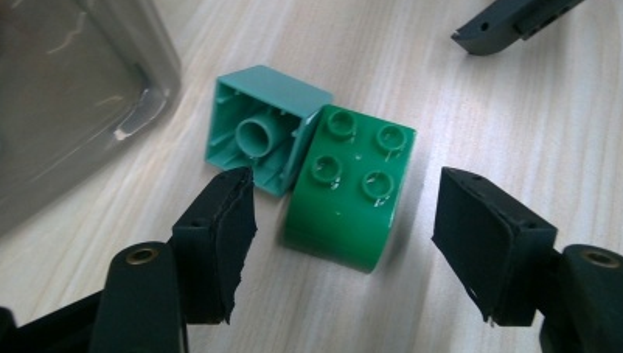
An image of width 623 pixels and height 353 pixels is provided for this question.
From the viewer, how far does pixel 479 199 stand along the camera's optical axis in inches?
3.02

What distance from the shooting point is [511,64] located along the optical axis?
14.1 cm

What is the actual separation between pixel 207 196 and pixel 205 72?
82 millimetres

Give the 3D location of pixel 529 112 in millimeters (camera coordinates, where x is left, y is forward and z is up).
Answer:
(-88, 134, 26)

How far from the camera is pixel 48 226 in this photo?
0.124 meters

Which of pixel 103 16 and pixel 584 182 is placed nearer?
pixel 584 182

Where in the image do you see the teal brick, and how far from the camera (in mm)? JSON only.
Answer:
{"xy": [258, 129], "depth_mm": 116}

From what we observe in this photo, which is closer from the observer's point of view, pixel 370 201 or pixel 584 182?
pixel 370 201

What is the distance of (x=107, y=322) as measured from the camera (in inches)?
1.99

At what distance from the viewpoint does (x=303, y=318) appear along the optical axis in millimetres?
112

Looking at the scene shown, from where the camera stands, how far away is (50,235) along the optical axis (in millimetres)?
123

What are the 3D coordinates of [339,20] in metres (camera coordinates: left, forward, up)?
(-0.013, 0.151, 0.070)

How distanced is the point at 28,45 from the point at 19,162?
5.6 cm

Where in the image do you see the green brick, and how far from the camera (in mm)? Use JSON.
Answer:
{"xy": [348, 190], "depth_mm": 105}

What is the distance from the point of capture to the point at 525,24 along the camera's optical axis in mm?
118

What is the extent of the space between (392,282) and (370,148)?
46 millimetres

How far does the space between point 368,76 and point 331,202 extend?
0.211 ft

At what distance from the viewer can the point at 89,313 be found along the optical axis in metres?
0.061

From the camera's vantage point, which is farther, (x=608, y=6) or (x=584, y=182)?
(x=608, y=6)
